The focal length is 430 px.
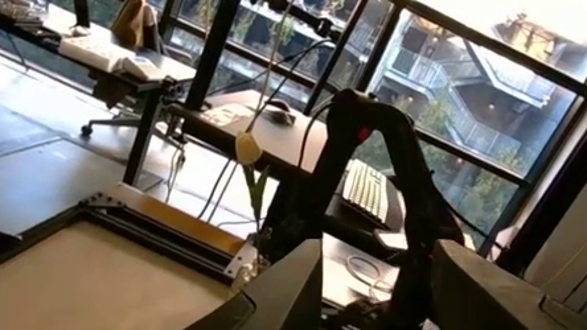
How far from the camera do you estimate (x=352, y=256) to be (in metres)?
1.06

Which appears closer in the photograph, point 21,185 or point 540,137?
point 21,185

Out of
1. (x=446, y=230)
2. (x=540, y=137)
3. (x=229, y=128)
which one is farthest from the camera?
(x=540, y=137)

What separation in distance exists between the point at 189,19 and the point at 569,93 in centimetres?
295.6

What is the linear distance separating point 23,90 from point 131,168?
56.40 inches

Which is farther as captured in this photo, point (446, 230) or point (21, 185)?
point (21, 185)

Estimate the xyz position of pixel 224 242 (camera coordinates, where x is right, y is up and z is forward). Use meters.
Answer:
(-0.141, -0.161, 0.899)

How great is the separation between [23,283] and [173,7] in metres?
3.08

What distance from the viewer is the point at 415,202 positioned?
58.1 cm

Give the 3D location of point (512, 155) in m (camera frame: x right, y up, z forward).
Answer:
(1.769, 0.082, 3.308)

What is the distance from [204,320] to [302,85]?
10.926ft

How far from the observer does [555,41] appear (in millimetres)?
2993

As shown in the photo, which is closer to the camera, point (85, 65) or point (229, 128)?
point (229, 128)

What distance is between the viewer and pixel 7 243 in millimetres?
657

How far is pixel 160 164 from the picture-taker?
2893mm

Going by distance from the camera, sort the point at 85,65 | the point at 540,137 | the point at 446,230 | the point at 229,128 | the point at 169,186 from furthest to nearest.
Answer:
1. the point at 540,137
2. the point at 169,186
3. the point at 85,65
4. the point at 229,128
5. the point at 446,230

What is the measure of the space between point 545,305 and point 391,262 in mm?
1056

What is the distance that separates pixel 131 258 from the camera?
763 millimetres

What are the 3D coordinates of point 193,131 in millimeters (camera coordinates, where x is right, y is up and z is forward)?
(-254, 85, 1142)

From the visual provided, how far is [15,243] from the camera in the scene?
0.67 m

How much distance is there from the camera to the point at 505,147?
3.30 metres

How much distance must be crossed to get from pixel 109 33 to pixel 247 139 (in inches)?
86.58

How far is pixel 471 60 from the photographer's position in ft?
10.42
